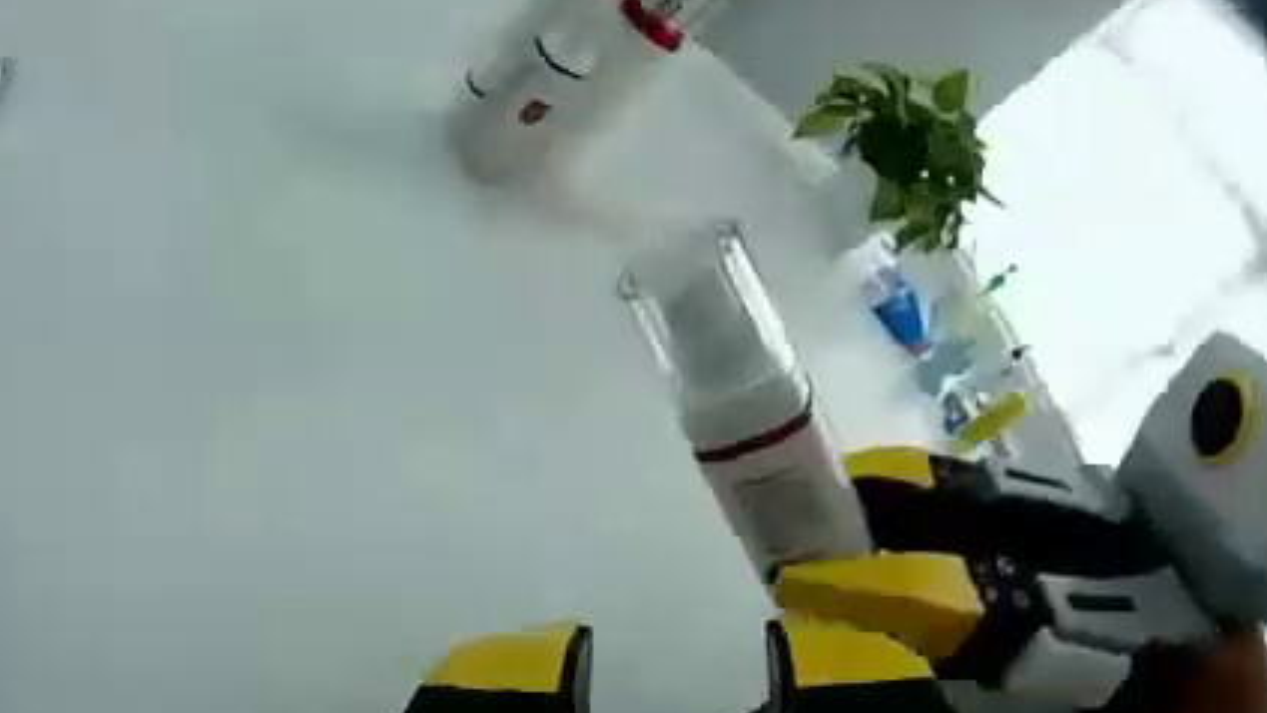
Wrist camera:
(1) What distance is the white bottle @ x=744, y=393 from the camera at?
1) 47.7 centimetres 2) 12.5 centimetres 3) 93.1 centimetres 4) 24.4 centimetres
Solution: 2
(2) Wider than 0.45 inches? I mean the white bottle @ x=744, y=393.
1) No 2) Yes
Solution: 2
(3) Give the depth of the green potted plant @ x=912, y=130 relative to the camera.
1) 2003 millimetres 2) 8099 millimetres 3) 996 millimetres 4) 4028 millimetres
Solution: 3
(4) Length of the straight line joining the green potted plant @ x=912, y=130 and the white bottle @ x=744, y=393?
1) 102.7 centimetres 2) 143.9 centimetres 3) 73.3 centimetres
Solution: 1
